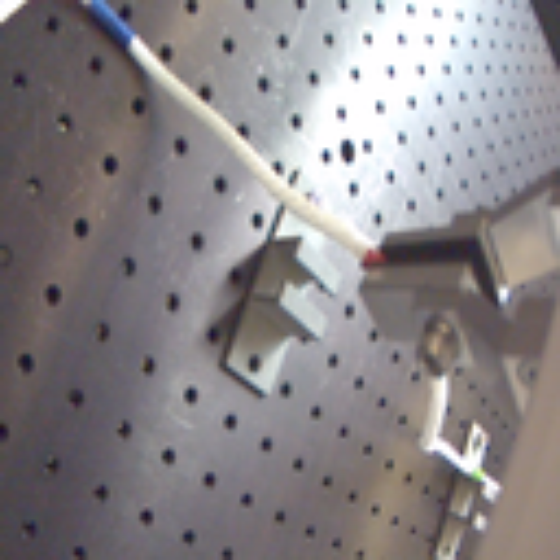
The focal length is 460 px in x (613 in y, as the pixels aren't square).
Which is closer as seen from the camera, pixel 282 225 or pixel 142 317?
pixel 142 317

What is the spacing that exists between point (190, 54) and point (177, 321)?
0.096 meters

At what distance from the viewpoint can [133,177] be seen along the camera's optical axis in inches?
7.61

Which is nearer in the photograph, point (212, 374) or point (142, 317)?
point (142, 317)

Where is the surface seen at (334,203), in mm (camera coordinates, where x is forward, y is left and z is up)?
(261, -29, 34)

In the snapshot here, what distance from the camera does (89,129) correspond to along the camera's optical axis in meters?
0.181

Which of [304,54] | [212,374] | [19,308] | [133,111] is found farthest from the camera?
[304,54]

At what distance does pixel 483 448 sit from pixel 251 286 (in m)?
0.254

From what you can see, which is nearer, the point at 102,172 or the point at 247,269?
the point at 102,172

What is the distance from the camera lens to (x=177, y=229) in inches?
8.10

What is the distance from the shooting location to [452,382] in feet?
1.094

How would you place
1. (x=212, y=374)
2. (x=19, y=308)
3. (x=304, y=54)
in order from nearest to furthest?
(x=19, y=308)
(x=212, y=374)
(x=304, y=54)

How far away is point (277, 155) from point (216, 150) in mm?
36

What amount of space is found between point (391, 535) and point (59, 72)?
29.0cm

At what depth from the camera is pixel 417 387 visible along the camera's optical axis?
1.008ft

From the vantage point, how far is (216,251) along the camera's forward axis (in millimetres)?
218

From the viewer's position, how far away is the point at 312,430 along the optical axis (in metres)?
0.254

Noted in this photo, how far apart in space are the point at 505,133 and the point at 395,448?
0.243m

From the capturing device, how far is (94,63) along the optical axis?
0.186 m

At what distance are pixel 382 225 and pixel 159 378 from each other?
15.7 cm

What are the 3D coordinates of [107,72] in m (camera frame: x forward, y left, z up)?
(0.185, 0.078, 0.070)

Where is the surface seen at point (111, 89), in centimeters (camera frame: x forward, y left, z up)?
(18.6, 7.6, 6.4)

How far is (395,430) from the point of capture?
11.60 inches
